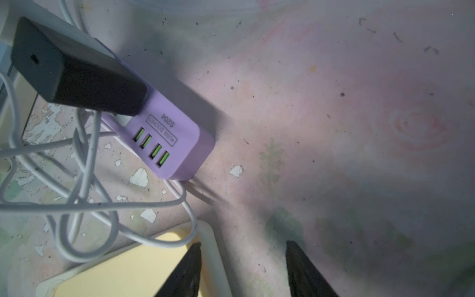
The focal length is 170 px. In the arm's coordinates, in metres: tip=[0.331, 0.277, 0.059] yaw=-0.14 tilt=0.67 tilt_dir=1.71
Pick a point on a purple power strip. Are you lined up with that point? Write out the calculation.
Purple power strip: at (180, 139)
Spot straight below the gripper: (252, 229)
Offset right in the picture: about -0.051 m
Offset up in the picture: about 0.066 m
Picture right, in the arm's axes = (cos(yaw), sin(yaw)) = (cos(-0.14), sin(-0.14)) = (0.990, -0.140)
Picture up, in the arm's axes = (-sin(yaw), cos(yaw)) = (0.140, 0.990)
Move = offset right * picture right + offset up * picture up = -0.051 * (0.990, -0.140) + 0.066 * (0.140, 0.990) = (-0.041, 0.072) m
Goal = tip + move = (0.331, 0.277) + (-0.041, 0.072) = (0.290, 0.349) m
Length of the move = sqrt((-0.041)^2 + 0.072^2) = 0.083 m
Lined up (within 0.02 m)? 0.083 >= 0.02, so no
